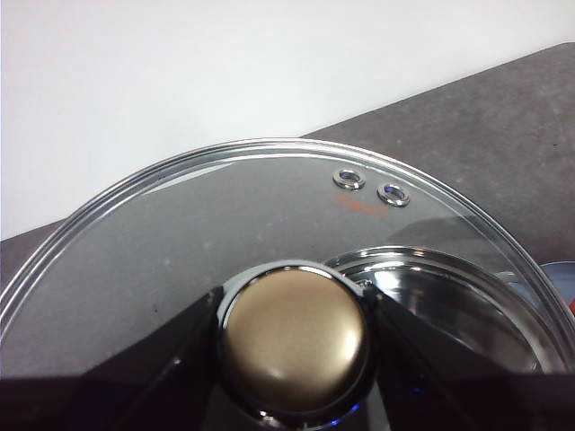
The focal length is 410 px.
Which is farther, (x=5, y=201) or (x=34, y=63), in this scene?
(x=5, y=201)

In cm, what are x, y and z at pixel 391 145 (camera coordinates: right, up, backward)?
(18.6, 13.5, -78.5)

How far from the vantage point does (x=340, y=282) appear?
0.380 ft

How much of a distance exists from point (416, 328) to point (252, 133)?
71.0cm

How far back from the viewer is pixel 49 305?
0.515 ft

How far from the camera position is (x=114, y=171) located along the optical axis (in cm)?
71.1

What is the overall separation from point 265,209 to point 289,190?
0.016 metres

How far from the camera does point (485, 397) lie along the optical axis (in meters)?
0.064

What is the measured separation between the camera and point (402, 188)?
193mm

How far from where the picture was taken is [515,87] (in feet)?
2.872

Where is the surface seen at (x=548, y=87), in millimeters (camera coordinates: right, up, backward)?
(530, 268, -854)

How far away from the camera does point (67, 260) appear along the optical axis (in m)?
0.169

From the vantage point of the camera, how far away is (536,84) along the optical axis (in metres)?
0.871

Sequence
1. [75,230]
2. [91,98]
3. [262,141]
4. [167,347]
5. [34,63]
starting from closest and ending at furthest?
[167,347], [75,230], [262,141], [34,63], [91,98]

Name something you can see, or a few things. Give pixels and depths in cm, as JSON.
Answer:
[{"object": "lid", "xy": [179, 241], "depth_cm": 17.2}]

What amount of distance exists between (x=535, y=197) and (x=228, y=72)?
1.727 feet

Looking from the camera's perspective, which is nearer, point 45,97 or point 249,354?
point 249,354

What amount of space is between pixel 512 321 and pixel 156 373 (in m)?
0.137
